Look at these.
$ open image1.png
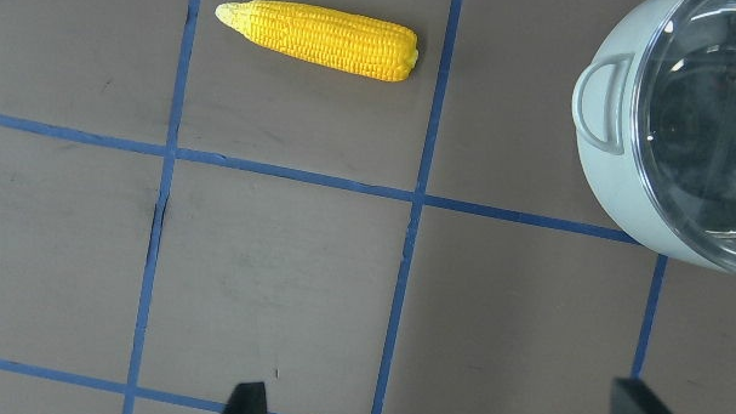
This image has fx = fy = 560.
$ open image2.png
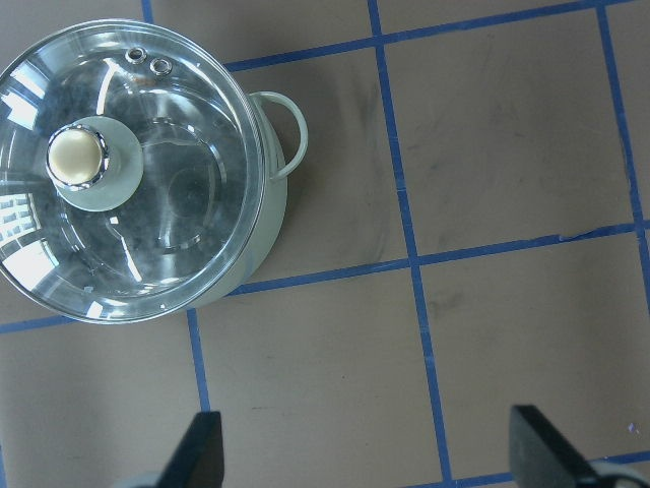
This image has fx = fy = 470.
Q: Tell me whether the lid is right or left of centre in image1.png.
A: right
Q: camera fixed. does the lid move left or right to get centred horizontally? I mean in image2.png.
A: right
